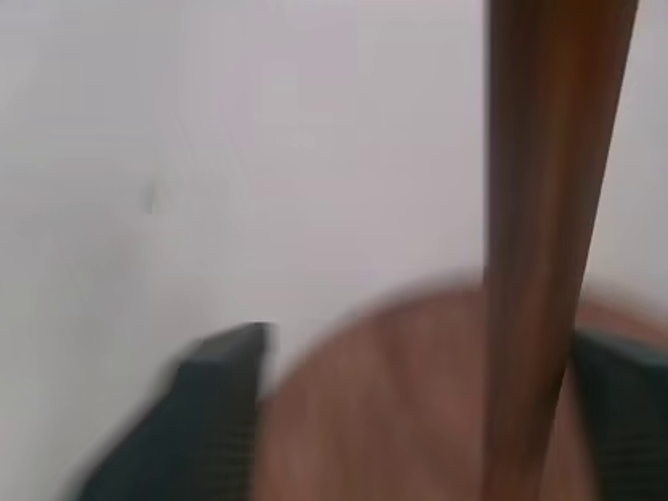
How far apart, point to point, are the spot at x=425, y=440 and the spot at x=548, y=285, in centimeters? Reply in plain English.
The Euclidean distance from the spot at x=425, y=440 to the spot at x=548, y=285 measures 8.8 cm.
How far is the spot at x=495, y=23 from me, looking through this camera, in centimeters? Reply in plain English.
The camera sees the spot at x=495, y=23 at a depth of 6.4 cm.
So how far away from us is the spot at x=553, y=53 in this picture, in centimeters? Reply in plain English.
The camera sees the spot at x=553, y=53 at a depth of 6.2 cm.
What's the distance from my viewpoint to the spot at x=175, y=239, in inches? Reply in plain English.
In this image, the depth of the spot at x=175, y=239 is roughly 9.3 in.
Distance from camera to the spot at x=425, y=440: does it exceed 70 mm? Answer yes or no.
Yes.
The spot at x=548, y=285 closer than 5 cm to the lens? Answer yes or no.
No.
